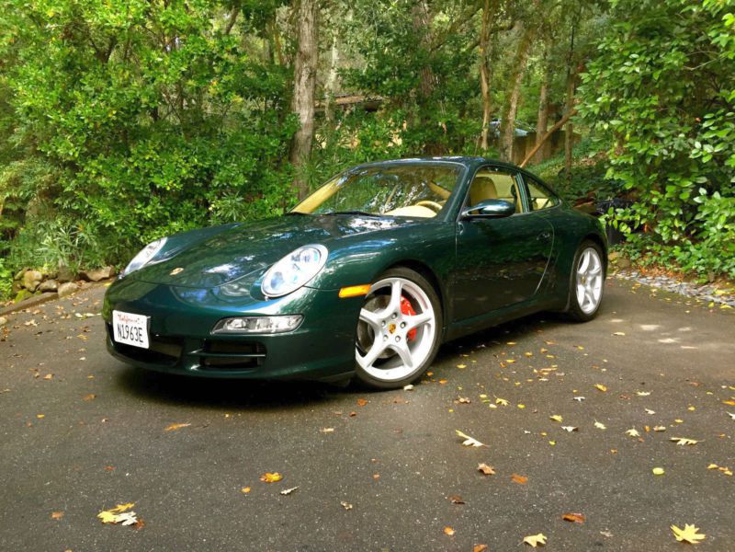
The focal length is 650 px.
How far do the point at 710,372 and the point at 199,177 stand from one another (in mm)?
6471

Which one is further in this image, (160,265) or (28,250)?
(28,250)

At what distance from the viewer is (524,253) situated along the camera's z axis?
4641 millimetres

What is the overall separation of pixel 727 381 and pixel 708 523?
1988 millimetres

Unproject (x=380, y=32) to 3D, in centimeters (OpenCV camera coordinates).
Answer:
(22, -409, 1102)

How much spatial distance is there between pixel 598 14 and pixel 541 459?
1191cm

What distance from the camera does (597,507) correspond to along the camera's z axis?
2.47 meters

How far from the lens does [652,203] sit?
7.50 m

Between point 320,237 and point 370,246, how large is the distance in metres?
0.31

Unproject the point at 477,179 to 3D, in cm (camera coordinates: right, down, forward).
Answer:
(76, -66, 452)

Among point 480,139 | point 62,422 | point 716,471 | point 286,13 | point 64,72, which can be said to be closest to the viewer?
point 716,471

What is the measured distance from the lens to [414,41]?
34.7ft

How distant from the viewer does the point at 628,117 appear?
7133mm

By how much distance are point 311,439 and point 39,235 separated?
24.9 feet

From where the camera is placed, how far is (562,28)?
1294cm

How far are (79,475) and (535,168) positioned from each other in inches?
762

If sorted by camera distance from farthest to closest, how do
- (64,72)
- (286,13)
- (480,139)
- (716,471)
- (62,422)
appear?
(286,13), (480,139), (64,72), (62,422), (716,471)

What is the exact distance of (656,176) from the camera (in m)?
7.13

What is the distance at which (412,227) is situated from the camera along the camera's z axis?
3.95m

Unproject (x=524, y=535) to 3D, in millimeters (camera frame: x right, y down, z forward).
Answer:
(543, 900, 2271)

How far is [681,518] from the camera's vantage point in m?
2.40

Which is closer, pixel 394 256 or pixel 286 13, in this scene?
pixel 394 256

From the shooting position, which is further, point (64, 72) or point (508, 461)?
point (64, 72)
